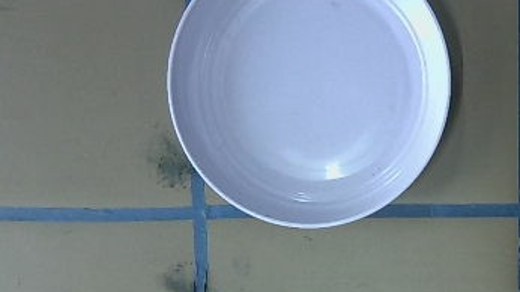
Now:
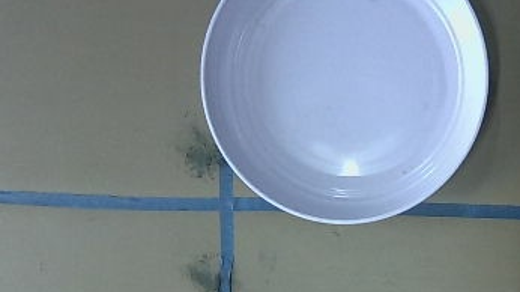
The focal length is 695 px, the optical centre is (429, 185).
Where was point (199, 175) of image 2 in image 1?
[171, 185]
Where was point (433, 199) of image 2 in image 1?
[401, 200]
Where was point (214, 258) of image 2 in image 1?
[188, 266]
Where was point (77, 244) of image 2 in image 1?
[53, 258]
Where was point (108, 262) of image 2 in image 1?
[85, 274]
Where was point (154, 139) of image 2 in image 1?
[125, 151]
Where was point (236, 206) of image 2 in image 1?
[209, 215]
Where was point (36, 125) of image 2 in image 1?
[9, 141]
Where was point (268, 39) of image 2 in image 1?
[234, 48]
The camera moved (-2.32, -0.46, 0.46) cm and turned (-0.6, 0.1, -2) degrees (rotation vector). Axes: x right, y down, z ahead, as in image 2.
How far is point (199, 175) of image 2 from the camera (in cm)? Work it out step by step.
In image 1: (171, 185)
Lens distortion: small
Without the rotation = (171, 185) rotated by (0.6, -0.1, 2) degrees = (170, 169)
Disparity in x = 170 − 199 = -29 px
Pixels from centre = 170 − 429 = -259 px
Depth = (focal length × move right − pixels from centre × move ahead) / disparity = (695 × (-2.32) − (-259) × 0.46) / (-29) = (-1612.4 − (-119.14)) / (-29) = -1493.26 / (-29) = 51.5 cm
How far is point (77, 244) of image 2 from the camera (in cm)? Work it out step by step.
In image 1: (53, 258)
Lens distortion: small
Without the rotation = (53, 258) rotated by (0.6, -0.1, 2) degrees = (50, 238)
Disparity in x = 50 − 77 = -27 px
Pixels from centre = 50 − 429 = -379 px
Depth = (focal length × move right − pixels from centre × move ahead) / disparity = (695 × (-2.32) − (-379) × 0.46) / (-27) = (-1612.4 − (-174.34)) / (-27) = -1438.06 / (-27) = 53.3 cm
